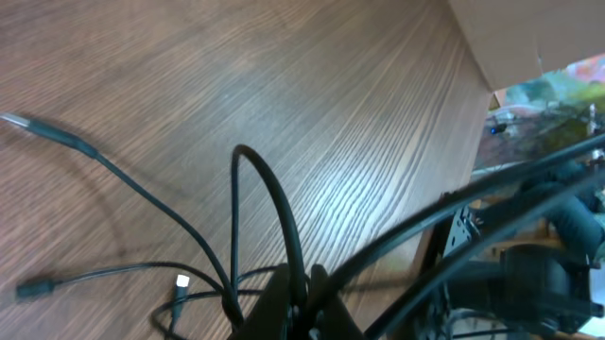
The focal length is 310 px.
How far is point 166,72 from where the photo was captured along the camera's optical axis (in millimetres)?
245

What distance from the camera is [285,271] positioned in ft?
0.278

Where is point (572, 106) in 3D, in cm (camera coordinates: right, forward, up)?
(165.5, 186.5, 39.8)

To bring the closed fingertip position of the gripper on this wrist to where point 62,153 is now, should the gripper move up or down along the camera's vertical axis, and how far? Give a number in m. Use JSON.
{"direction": "up", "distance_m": 0.045}

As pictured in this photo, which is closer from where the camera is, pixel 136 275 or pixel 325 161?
pixel 136 275

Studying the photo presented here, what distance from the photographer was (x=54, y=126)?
194mm

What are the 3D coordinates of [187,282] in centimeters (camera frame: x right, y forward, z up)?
(-8.7, 22.9, -8.4)

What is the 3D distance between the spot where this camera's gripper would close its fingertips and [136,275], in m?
0.166

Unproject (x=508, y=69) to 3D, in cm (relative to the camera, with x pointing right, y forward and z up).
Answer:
(45.3, 67.1, 22.5)

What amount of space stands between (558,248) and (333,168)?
259 mm

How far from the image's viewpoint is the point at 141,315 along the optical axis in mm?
207

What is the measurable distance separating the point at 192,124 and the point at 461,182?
48.3cm

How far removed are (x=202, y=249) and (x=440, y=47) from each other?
564 mm

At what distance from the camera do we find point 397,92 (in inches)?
18.08

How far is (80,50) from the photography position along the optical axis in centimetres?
21.0

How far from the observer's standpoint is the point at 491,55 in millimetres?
669

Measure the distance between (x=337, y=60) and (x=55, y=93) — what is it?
0.287 m

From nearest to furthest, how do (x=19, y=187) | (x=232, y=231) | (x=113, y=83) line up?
(x=19, y=187) → (x=113, y=83) → (x=232, y=231)

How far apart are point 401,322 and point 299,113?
27.8cm

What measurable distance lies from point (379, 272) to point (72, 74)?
1.152 ft

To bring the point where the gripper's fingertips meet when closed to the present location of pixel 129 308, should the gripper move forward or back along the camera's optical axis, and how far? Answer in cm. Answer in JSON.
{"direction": "forward", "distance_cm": 10.9}

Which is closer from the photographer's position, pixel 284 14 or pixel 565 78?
pixel 284 14

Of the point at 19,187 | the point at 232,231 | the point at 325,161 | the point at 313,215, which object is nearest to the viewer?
the point at 19,187

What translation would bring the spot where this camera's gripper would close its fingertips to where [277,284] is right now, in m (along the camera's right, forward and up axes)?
(-0.005, -0.019, 0.005)

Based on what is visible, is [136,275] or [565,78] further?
[565,78]

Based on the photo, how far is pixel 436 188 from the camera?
1.594 ft

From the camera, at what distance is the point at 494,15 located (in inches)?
24.21
